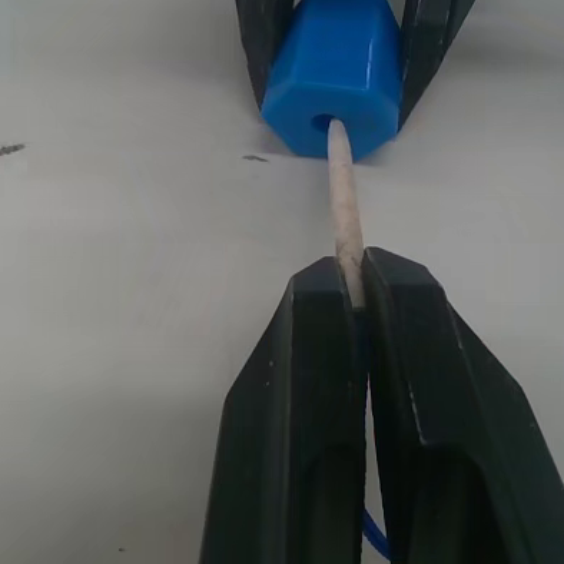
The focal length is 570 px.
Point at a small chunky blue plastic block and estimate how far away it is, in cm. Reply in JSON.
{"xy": [335, 69], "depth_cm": 12.2}
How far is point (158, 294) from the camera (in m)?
0.127
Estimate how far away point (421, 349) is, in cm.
6.6
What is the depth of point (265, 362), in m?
0.071
